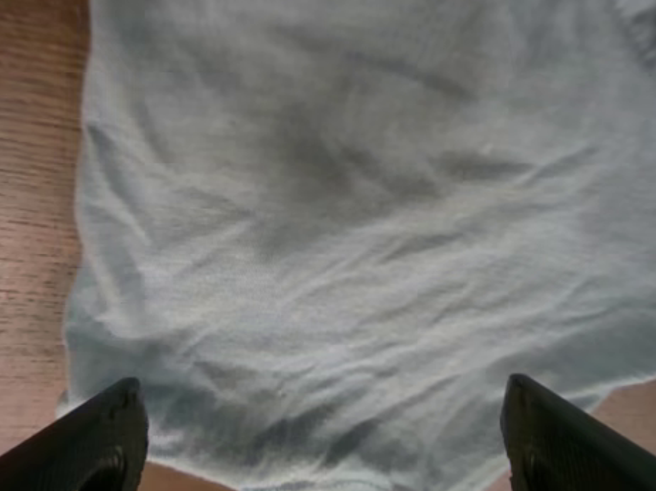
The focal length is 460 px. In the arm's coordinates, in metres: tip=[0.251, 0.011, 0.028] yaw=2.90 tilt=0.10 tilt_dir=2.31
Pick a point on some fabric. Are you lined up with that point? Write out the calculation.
Fabric: pixel (429, 180)
Where the gripper would land: (314, 292)
Error right in the picture ≈ 0.028 m
Error up in the picture ≈ 0.033 m
Picture right, in the arm's axes = (cos(yaw), sin(yaw)) = (cos(2.90), sin(2.90)) = (-0.971, 0.239)
Picture up, in the arm's axes = (-sin(yaw), cos(yaw)) = (-0.239, -0.971)
Move = error right × picture right + error up × picture up = 0.028 × (-0.971, 0.239) + 0.033 × (-0.239, -0.971) = (-0.035, -0.025) m
New position = tip + move = (0.251, 0.011) + (-0.035, -0.025) = (0.216, -0.014) m
Distance to move = √((-0.035)² + (-0.025)²) = 0.043 m
Lined up (within 0.02 m)? 0.043 ≥ 0.02, so no
